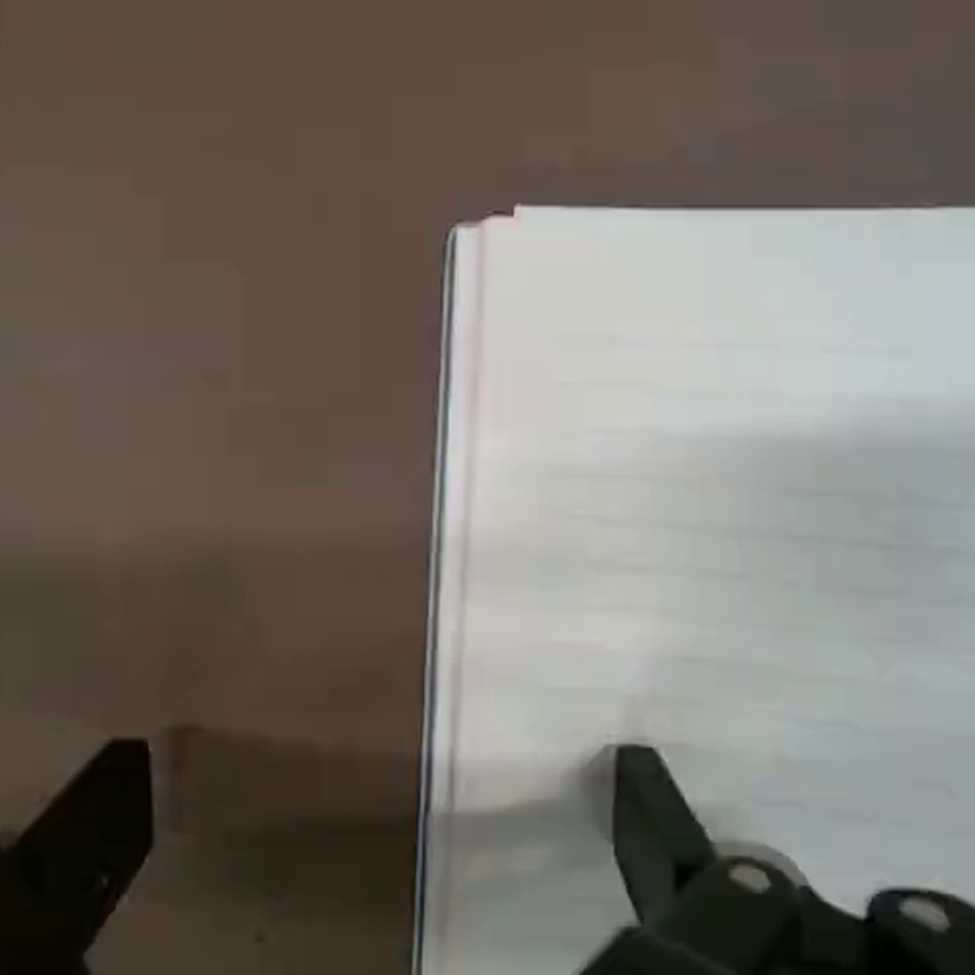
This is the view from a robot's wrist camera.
[request] Sideways move to line up with the notebook, please. Give it in mm.
[reply] 66 mm right.
[request] For the notebook, give the up-or-down offset from the gripper's boresight in the wrist image. Give it in mm.
[reply] 61 mm up.
